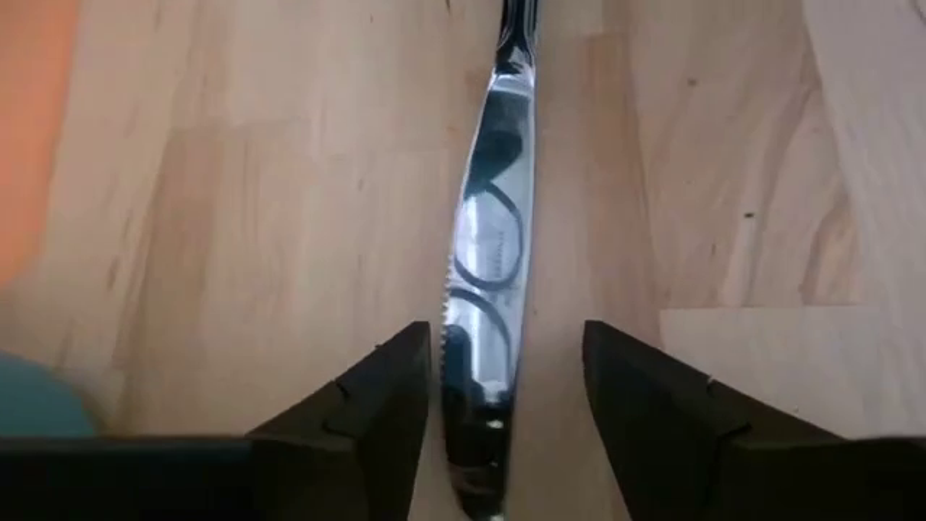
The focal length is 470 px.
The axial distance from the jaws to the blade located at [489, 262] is 0.4in.
